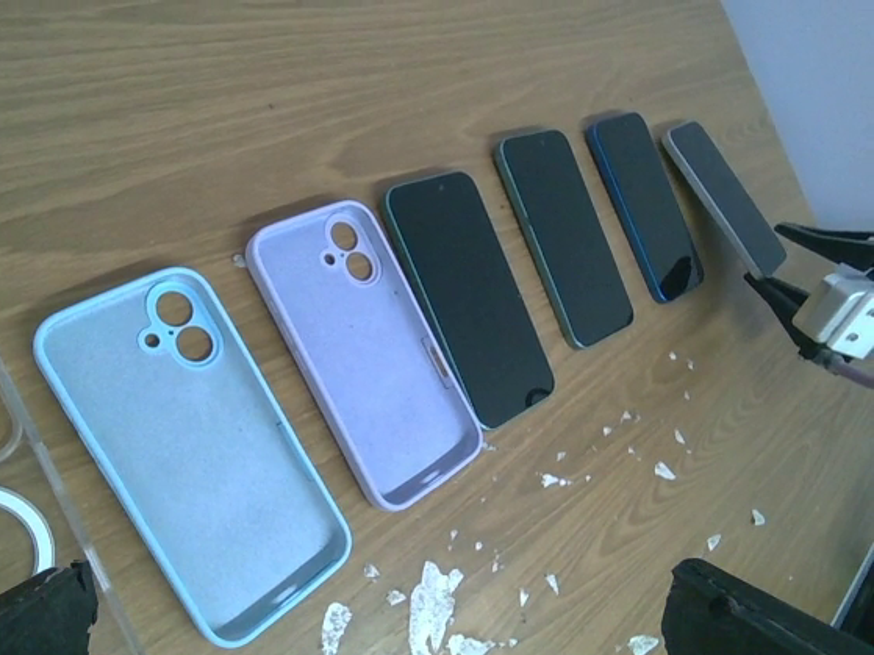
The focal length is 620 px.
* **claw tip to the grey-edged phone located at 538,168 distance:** 37.4 cm.
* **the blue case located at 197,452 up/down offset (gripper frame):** Down by 6.7 cm.
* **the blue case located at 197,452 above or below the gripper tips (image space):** Above.
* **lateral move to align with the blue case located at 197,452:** Left by 7.4 cm.
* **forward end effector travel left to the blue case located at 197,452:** 15.0 cm.
